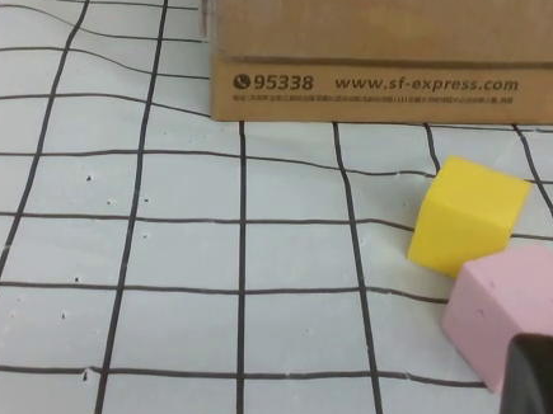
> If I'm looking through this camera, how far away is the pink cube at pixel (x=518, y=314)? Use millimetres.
Close to 264 millimetres.
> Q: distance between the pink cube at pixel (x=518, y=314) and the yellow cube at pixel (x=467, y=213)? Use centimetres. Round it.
Just about 5 centimetres.
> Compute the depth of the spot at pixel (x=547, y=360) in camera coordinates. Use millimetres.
Estimated at 101 millimetres.
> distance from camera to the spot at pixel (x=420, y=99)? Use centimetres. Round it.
39 centimetres from the camera.
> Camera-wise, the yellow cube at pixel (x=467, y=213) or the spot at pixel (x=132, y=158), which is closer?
The yellow cube at pixel (x=467, y=213) sits closer.
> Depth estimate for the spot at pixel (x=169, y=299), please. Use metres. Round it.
Estimated at 0.30 metres.
